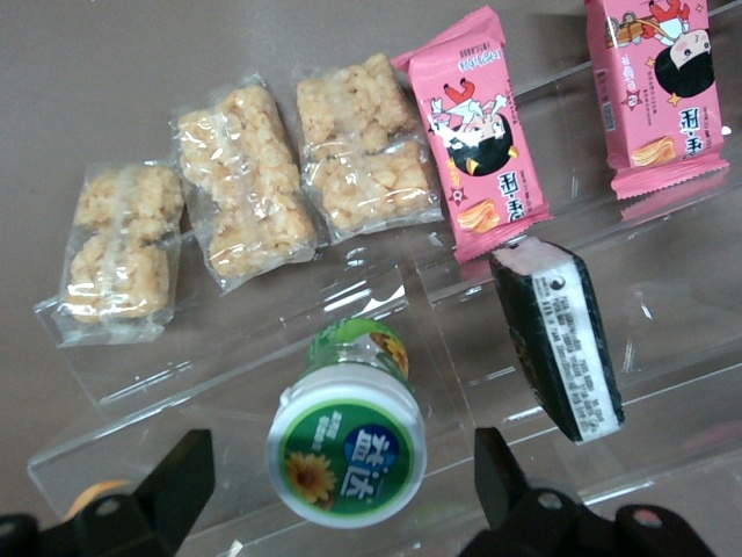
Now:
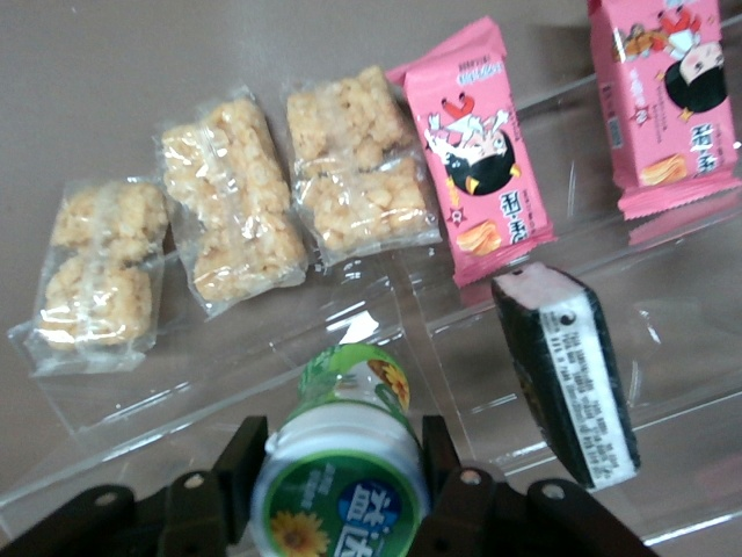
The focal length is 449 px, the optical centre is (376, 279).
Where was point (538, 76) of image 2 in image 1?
[537, 62]
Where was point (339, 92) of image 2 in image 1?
[346, 78]
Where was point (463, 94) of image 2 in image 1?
[464, 79]
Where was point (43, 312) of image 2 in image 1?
[69, 287]
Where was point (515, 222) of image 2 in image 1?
[512, 201]
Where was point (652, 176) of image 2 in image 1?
[642, 158]
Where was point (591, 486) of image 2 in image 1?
[579, 439]
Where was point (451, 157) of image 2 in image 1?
[453, 139]
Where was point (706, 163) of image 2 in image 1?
[694, 144]
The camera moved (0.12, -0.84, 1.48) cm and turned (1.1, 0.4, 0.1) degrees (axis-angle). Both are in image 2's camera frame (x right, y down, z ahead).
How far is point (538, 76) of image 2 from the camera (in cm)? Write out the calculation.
Match in image 1: (537, 62)
Lens distortion: small
With the camera's turn undone = (537, 62) rotated by (-1.1, -0.4, -0.1) degrees = (532, 73)
Shift in x = 532 - 538 = -6 px, too small to triangulate
Depth ≈ 27.2 cm
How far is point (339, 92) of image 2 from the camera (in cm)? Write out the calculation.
Match in image 1: (346, 78)
Lens distortion: small
With the camera's turn undone = (346, 78) rotated by (-1.1, -0.4, -0.1) degrees = (343, 88)
Shift in x = 343 - 339 = 4 px, too small to triangulate
Depth ≈ 25.1 cm
